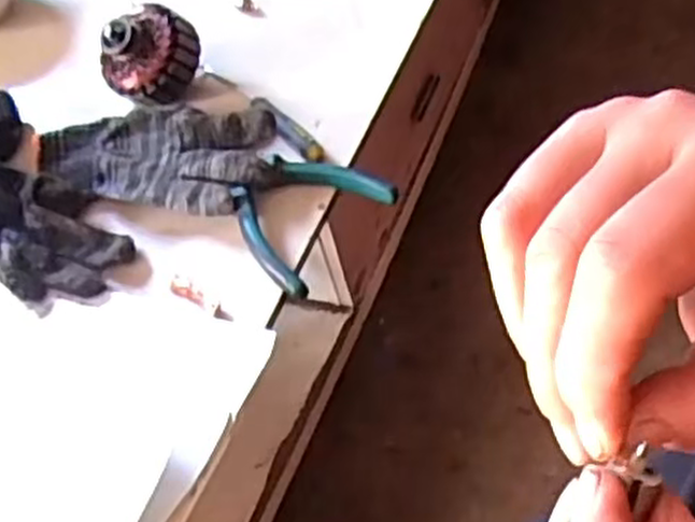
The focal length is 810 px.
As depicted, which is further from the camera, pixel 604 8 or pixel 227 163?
pixel 604 8

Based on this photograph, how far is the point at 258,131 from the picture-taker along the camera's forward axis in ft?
2.00

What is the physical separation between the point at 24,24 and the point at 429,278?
541 mm

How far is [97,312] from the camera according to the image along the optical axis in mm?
570

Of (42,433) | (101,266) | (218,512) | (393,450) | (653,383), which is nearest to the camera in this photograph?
(653,383)

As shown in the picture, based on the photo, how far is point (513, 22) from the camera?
127.4cm

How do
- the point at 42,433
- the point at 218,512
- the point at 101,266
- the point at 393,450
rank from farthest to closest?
the point at 393,450 → the point at 218,512 → the point at 101,266 → the point at 42,433

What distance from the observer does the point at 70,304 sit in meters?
0.57

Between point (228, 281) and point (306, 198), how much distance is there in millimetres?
86

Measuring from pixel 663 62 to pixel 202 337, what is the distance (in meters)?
0.98

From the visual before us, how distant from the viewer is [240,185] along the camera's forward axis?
59.1cm

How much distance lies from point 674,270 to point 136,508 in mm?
372

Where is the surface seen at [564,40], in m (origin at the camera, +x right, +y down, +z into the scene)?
(0.354, -0.361, 1.276)

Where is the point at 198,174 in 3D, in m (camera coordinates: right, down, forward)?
(-0.102, -0.062, 0.600)

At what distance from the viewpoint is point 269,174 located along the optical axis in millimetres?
598

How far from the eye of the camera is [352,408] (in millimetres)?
956

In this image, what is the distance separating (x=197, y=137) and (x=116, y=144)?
6.2cm

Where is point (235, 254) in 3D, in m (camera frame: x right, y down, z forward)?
(-0.075, -0.005, 0.585)

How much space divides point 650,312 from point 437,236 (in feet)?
2.96

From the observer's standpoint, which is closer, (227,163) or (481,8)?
(227,163)

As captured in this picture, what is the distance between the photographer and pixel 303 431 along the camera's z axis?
88.6 centimetres

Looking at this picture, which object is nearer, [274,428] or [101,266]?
[101,266]

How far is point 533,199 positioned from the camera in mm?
192
